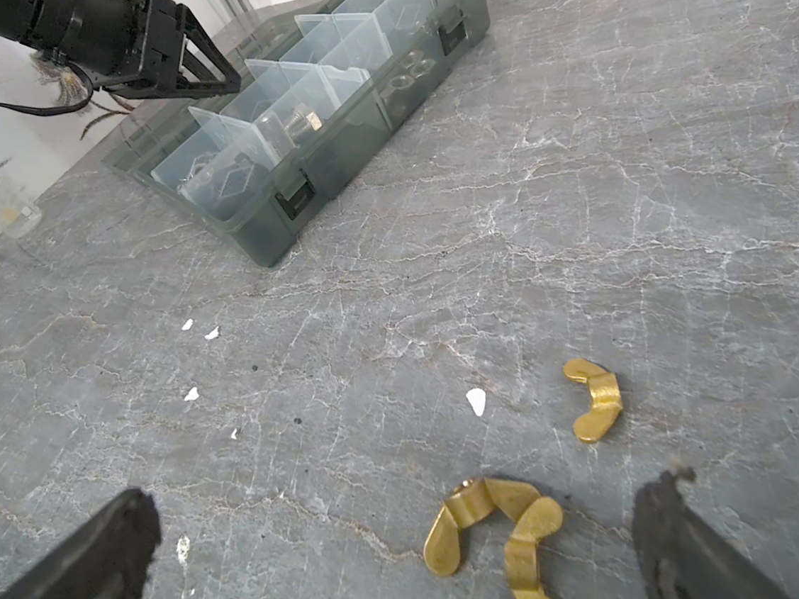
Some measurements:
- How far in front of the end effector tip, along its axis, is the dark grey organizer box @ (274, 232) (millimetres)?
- 242 millimetres.
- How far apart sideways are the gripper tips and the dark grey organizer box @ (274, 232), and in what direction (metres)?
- Left by 0.079 metres.
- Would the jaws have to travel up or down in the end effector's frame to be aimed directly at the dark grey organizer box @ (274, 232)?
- Down.
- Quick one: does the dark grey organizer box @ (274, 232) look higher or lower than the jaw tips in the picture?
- Higher.
